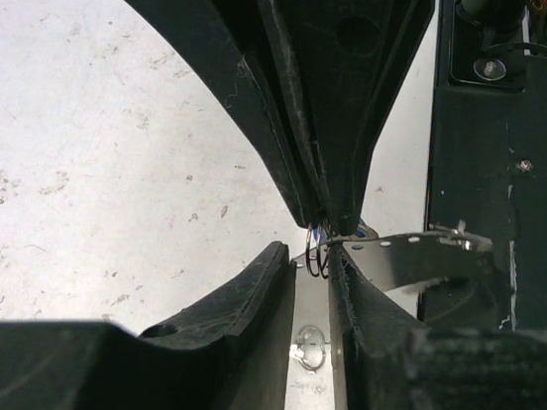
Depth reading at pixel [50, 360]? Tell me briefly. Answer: Roughly 3.4 centimeters.
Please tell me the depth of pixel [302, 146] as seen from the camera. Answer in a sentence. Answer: That's 10.7 centimeters.
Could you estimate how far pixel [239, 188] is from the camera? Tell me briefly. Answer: About 35.6 centimeters.
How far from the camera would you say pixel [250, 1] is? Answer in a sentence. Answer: Its depth is about 8.0 centimeters.
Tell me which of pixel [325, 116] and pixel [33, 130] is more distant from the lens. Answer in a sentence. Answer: Pixel [33, 130] is more distant.
